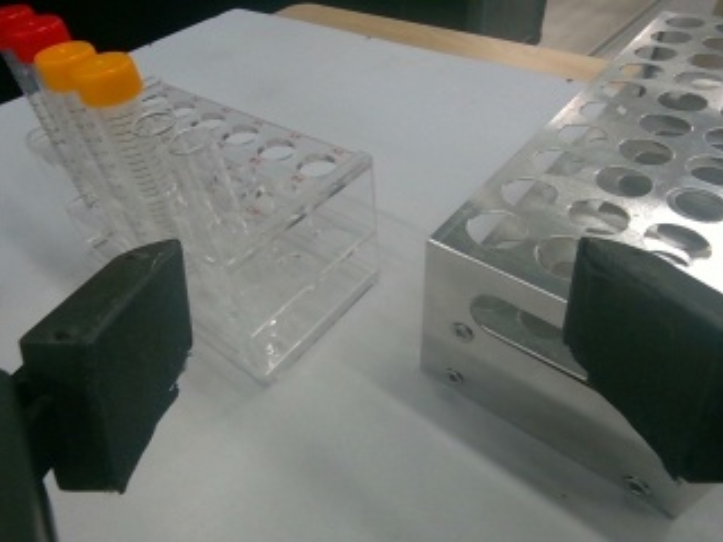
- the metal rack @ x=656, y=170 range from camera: 17.9 cm
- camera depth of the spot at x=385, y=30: 54.5 cm
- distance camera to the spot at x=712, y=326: 6.9 cm
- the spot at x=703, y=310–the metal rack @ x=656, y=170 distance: 12.9 cm
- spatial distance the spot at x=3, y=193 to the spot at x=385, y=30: 41.0 cm
